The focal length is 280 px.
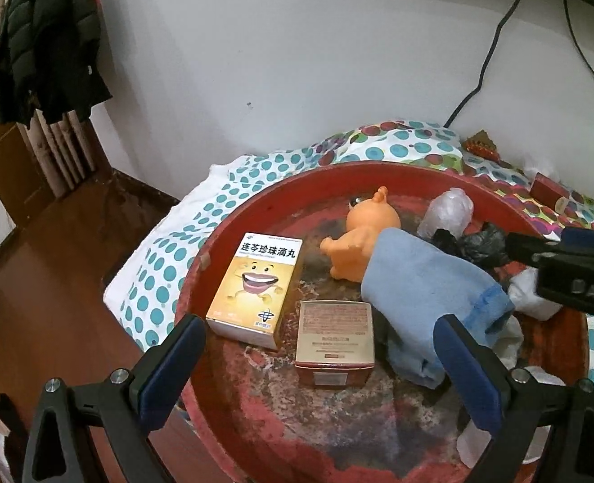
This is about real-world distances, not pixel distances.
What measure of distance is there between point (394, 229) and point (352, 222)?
5.3 cm

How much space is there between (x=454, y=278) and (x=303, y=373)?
0.102 m

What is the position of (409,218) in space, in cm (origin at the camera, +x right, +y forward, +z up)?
(11.8, 27.3, 2.3)

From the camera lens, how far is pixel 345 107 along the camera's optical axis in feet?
1.564

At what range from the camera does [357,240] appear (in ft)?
0.644

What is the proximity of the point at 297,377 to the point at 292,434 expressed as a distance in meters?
0.042

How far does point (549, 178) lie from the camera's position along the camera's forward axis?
26.0 centimetres

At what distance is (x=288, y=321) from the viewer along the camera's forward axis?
207 millimetres

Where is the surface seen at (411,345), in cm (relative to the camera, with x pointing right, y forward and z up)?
(6.4, 14.0, -6.0)

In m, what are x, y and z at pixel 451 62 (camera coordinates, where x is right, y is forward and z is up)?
(0.228, 0.307, 0.274)

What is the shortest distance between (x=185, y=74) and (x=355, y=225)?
0.753 m

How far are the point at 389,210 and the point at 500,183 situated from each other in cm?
23.3

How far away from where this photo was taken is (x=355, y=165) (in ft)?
0.936

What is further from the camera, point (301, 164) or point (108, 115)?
point (108, 115)

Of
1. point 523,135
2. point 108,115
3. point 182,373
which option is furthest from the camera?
point 108,115

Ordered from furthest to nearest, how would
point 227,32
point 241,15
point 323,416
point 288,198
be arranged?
point 227,32, point 241,15, point 288,198, point 323,416

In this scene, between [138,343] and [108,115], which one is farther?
[108,115]

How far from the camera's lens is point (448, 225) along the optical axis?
8.37 inches

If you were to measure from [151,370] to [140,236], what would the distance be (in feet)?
4.882

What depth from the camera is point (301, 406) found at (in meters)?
0.160

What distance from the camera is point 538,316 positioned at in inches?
6.14

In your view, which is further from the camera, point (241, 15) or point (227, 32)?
point (227, 32)

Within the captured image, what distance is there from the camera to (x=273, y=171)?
593mm
